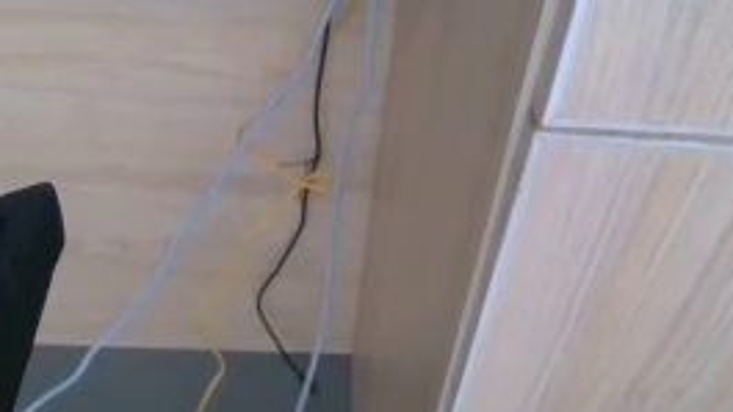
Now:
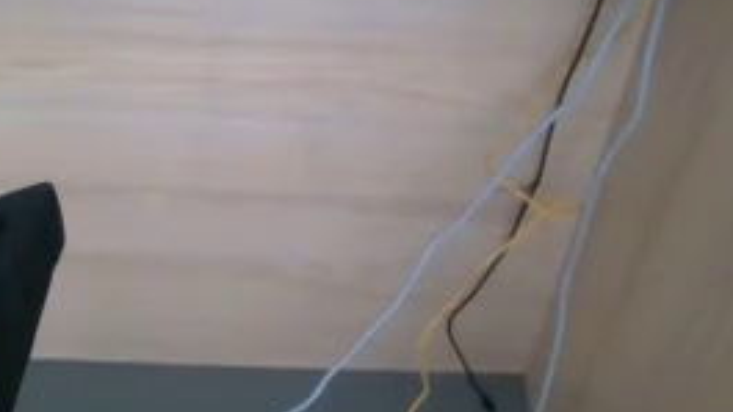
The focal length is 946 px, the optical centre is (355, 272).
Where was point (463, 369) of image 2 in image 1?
[276, 348]
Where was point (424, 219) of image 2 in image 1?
[216, 196]
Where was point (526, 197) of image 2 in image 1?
[301, 171]
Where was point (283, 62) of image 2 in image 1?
[39, 33]
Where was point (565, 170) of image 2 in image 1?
[343, 145]
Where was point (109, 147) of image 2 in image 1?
out of view
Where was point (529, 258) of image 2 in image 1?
[328, 236]
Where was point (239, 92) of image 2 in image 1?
[2, 64]
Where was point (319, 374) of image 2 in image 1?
[143, 353]
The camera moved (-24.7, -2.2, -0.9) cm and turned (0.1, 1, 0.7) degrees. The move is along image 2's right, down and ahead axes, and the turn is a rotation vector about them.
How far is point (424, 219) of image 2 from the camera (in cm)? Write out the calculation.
In image 1: (216, 196)
Lens distortion: small
Without the rotation = (216, 196) rotated by (-0.1, -1, -0.7) degrees = (198, 199)
Parallax in x = 198 - 424 = -226 px
Pixels from centre = 198 - 355 = -157 px
Depth = (focal length * move right - pixels from centre * move ahead) / parallax = (946 * (-24.7) - (-157) * (-0.9)) / (-226) = (-23366.2 - 141.3) / (-226) = -23507.5 / (-226) = 104.0 cm
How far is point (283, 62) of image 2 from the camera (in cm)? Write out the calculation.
In image 1: (39, 33)
Lens distortion: small
Without the rotation = (39, 33) rotated by (-0.1, -1, -0.7) degrees = (18, 37)
Parallax in x = 18 - 283 = -265 px
Pixels from centre = 18 - 355 = -337 px
Depth = (focal length * move right - pixels from centre * move ahead) / parallax = (946 * (-24.7) - (-337) * (-0.9)) / (-265) = (-23366.2 - 303.3) / (-265) = -23669.5 / (-265) = 89.3 cm
